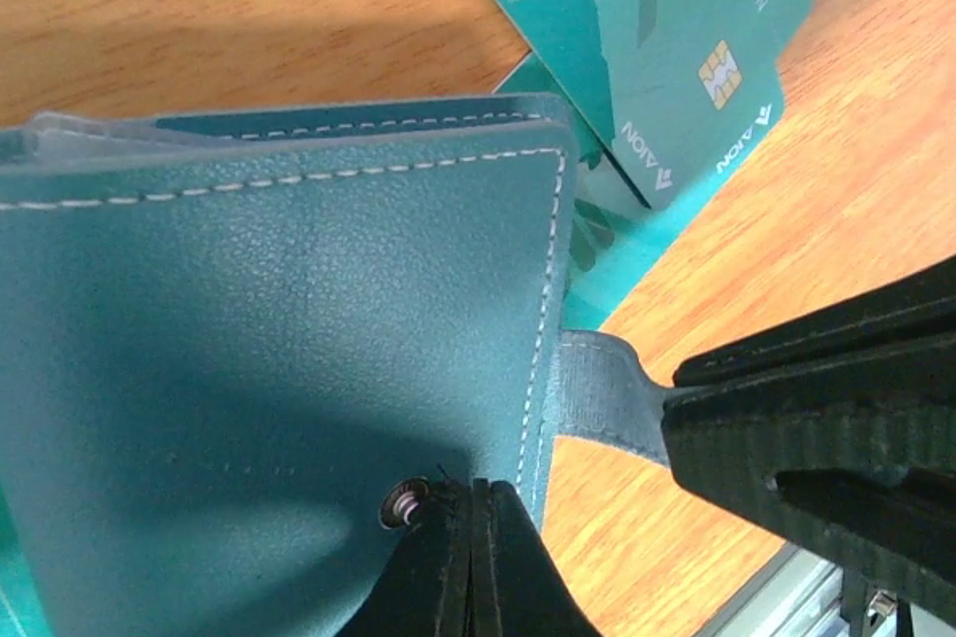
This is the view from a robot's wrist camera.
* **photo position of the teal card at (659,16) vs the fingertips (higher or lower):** Higher
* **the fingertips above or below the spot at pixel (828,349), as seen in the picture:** Below
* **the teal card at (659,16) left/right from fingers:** Right: 0.031 m
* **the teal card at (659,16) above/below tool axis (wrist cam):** Up: 0.068 m
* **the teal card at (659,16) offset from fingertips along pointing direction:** 0.045 m
